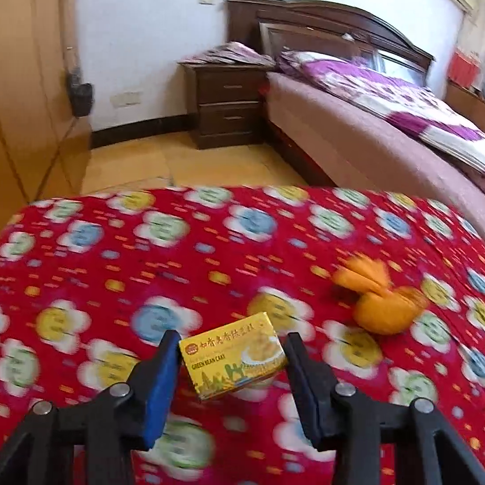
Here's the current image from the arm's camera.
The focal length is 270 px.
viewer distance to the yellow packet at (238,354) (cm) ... 10.6
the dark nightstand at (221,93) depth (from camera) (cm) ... 125.3
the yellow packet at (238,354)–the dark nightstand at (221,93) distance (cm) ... 150.6
